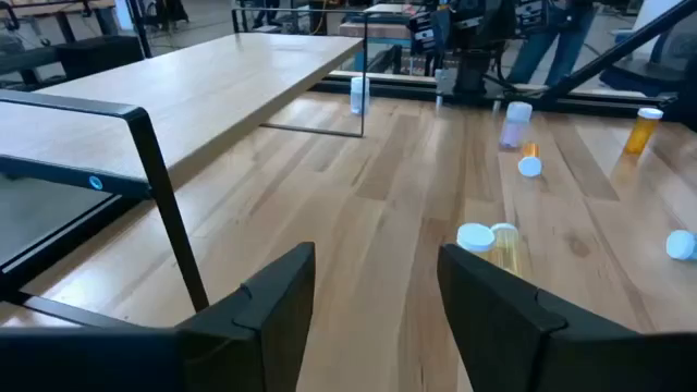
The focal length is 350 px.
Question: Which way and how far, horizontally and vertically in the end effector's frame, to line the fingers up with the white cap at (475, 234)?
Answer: Right 80 mm, then down 57 mm.

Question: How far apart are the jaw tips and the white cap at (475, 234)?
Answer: 168 mm.

